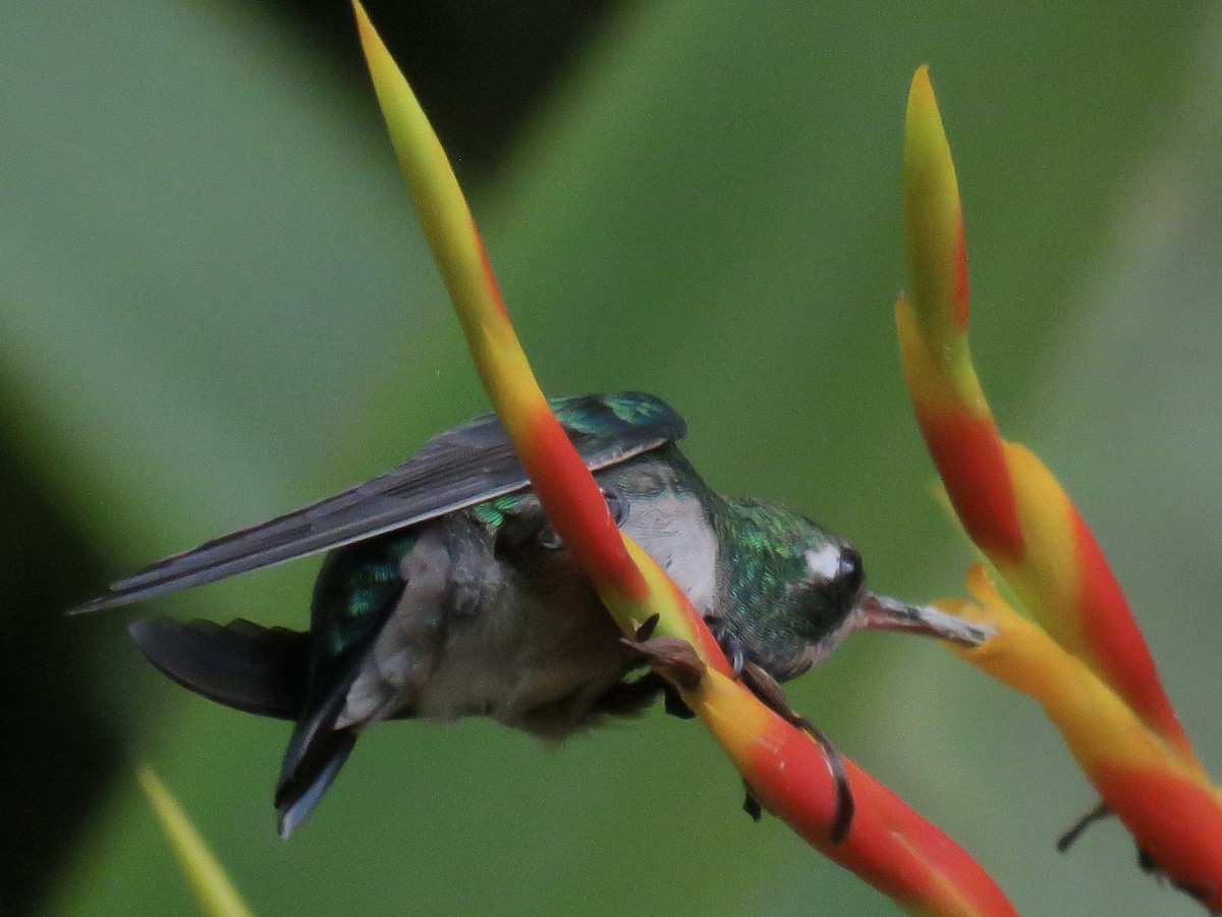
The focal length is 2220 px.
Depth reading at the hummingbird at (505, 594)? No need to be exact. Write numbers in words.
Answer: Twenty centimetres.
Ignore everything else; how wide is the hummingbird at (505, 594)? No need to be exact. Write numbers in words.
Answer: Three centimetres.
